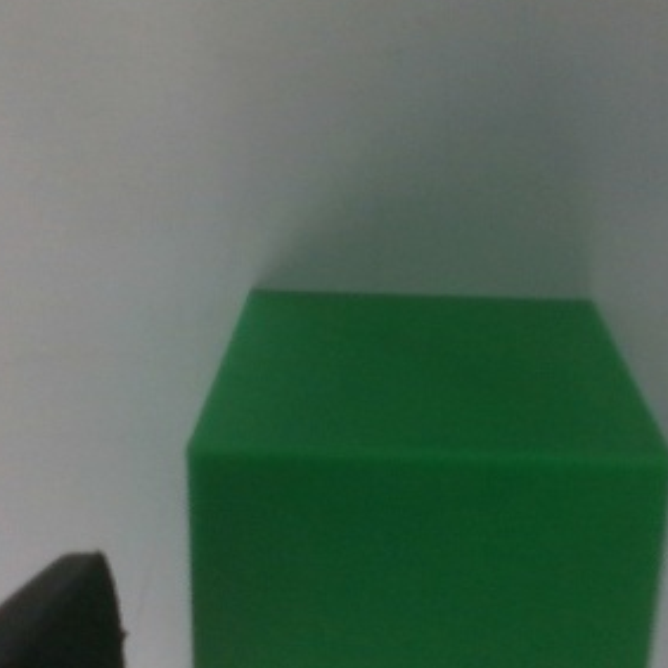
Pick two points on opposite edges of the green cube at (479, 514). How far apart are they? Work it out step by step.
Real size ≈ 5.3 cm
Endpoints: (190, 514), (666, 514)
Size in pixels = 666 - 190 = 476 px
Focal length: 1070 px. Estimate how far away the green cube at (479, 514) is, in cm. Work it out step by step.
Distance from the camera = focal length * real size / size in pixels = 1070 * 5.3 / 476 = 11.9 cm
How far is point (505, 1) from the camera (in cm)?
14.2
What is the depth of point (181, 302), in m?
0.153
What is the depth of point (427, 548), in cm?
11.2
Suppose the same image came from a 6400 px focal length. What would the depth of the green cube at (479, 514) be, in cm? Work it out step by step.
Distance from the camera = focal length * real size / size in pixels = 6400 * 5.3 / 476 = 71.3 cm
